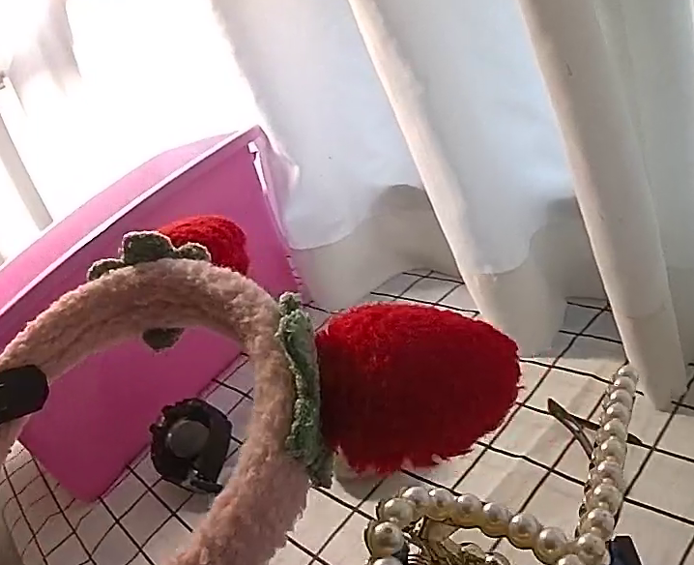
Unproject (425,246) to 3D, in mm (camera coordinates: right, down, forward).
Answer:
(70, -33, 540)

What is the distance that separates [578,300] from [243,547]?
0.353m

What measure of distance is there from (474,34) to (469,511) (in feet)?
1.067

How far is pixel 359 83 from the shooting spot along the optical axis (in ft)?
1.632

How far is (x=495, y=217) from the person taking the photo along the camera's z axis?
1.201 feet

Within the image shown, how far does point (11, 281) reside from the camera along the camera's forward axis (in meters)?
0.596

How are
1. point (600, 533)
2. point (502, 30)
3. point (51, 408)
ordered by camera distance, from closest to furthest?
1. point (600, 533)
2. point (502, 30)
3. point (51, 408)

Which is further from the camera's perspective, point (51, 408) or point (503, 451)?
point (51, 408)

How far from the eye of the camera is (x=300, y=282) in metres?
0.581

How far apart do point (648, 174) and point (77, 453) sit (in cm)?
47.1

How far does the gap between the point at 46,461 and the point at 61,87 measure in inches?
22.41

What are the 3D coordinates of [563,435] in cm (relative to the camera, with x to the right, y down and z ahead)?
(12.5, 8.8, 32.0)

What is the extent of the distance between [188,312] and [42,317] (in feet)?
0.229

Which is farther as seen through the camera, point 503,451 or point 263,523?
point 503,451

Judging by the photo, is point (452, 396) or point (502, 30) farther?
point (502, 30)

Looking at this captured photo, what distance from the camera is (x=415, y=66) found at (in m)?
0.328

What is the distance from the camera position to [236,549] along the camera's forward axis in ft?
0.472

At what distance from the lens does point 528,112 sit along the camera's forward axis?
38.1 centimetres

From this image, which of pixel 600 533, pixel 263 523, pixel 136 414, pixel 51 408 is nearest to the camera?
pixel 600 533

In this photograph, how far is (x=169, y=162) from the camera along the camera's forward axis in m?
0.691

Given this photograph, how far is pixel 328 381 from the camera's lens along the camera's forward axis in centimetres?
17.2

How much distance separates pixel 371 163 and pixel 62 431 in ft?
1.155

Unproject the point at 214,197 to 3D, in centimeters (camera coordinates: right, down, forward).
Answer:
(-12.0, -7.7, 52.0)
